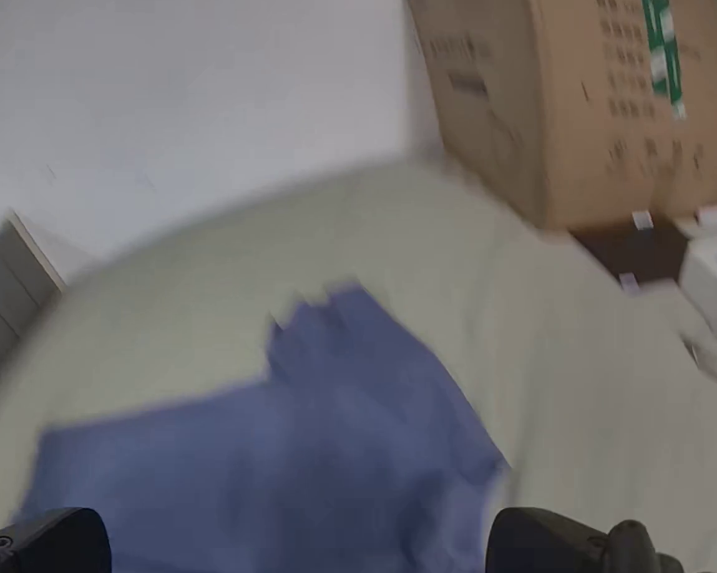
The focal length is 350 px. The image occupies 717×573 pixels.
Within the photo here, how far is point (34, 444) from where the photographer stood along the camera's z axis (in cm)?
40.2

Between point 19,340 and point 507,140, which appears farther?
point 19,340

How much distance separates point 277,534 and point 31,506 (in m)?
0.433

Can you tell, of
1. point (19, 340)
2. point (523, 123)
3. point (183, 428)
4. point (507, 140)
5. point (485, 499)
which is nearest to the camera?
point (485, 499)

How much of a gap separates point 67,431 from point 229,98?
3.073 ft

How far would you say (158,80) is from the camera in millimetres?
821

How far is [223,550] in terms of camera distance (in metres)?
0.248

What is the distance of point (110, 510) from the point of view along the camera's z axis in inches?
11.56

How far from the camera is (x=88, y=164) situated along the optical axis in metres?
0.905

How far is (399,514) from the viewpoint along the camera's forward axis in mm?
258

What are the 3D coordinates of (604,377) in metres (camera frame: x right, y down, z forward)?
(0.281, 0.086, 0.333)

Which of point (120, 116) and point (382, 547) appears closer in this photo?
point (382, 547)

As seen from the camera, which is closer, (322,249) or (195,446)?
(195,446)

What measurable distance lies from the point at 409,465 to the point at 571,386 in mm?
199

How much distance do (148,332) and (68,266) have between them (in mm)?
922

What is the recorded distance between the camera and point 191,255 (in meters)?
0.801

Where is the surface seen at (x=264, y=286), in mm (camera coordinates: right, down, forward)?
(-163, -2, 602)

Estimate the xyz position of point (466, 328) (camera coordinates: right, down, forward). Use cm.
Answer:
(13.5, 4.9, 43.0)

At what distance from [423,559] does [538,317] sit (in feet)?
1.037

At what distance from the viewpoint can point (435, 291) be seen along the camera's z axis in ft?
1.625

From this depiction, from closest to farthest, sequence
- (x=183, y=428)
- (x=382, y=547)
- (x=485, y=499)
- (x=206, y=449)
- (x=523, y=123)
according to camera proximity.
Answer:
(x=382, y=547)
(x=485, y=499)
(x=206, y=449)
(x=183, y=428)
(x=523, y=123)

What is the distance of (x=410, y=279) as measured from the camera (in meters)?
0.528

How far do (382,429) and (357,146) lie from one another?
91.0cm
